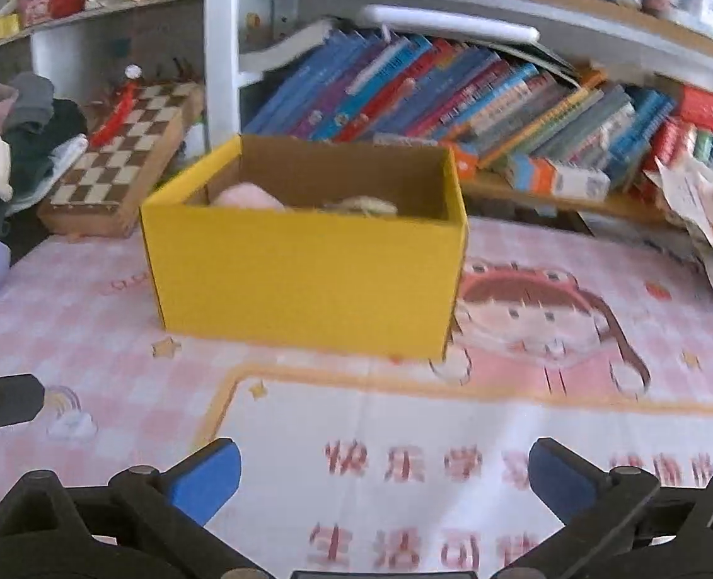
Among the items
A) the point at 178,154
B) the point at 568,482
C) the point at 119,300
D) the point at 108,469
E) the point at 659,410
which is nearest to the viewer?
the point at 568,482

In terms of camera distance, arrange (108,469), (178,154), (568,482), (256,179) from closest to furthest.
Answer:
(568,482) < (108,469) < (256,179) < (178,154)

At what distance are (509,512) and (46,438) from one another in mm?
323

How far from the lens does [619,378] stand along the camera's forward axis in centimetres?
35.4

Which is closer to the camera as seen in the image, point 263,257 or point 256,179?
point 263,257

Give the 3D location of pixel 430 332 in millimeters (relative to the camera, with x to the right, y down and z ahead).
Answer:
(55, 32, 351)

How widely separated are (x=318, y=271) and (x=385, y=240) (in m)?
0.054

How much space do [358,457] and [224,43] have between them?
0.539m

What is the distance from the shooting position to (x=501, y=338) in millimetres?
397

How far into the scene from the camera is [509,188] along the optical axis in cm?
62.0

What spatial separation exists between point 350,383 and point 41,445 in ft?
0.785

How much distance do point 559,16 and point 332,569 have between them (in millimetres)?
728

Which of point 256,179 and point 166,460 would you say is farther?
point 256,179

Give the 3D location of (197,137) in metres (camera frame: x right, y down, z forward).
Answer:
(-0.255, -0.245, 0.697)

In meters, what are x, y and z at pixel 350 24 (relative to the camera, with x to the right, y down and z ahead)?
(-0.013, -0.399, 0.627)

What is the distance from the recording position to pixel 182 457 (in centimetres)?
27.8

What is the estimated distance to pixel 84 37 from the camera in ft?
2.440

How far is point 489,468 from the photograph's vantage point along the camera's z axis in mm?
280

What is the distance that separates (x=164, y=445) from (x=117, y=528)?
233mm

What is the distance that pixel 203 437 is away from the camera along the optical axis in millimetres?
294

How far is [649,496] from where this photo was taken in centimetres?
6.9

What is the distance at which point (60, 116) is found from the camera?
0.614 m
